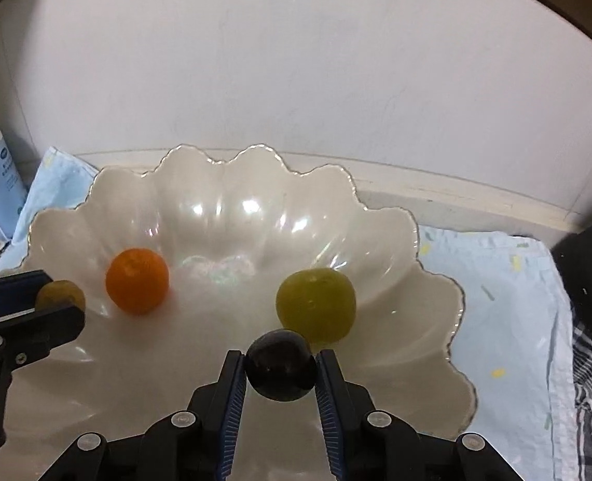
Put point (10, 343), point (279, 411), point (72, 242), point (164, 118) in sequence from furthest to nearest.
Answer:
point (164, 118), point (72, 242), point (279, 411), point (10, 343)

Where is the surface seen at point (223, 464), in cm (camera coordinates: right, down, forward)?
(-1.8, 5.5, 6.4)

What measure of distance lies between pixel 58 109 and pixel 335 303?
0.940 ft

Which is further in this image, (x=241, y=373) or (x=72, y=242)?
(x=72, y=242)

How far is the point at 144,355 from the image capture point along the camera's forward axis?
18.0cm

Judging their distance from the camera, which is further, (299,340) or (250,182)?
(250,182)

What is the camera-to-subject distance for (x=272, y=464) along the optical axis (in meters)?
0.14

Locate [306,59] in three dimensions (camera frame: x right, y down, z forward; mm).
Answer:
(9, -129, 202)

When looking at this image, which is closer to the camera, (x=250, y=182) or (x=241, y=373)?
(x=241, y=373)

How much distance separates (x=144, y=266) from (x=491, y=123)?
28.9 centimetres

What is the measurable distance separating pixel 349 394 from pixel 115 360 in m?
0.16

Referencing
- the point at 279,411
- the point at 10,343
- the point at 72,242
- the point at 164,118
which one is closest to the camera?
the point at 10,343

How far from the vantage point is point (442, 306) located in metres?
0.16

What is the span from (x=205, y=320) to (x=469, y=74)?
0.27 m

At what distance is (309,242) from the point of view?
23.0 centimetres

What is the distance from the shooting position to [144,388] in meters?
0.17

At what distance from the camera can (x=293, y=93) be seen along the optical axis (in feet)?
0.73

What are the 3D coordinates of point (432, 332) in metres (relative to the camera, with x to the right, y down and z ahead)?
(0.074, 0.048, 0.156)

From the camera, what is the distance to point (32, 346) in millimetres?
83

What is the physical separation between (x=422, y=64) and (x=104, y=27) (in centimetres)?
23.8

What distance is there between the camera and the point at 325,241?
0.23m

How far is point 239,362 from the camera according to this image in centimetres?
10.9

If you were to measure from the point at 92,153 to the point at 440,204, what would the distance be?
0.33m
